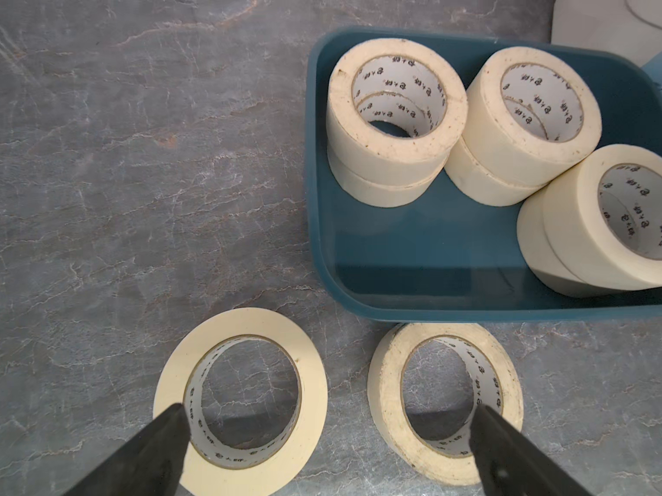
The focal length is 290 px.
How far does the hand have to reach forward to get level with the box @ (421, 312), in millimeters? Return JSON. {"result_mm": 94}
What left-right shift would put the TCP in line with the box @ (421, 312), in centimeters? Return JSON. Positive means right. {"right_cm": 6.3}
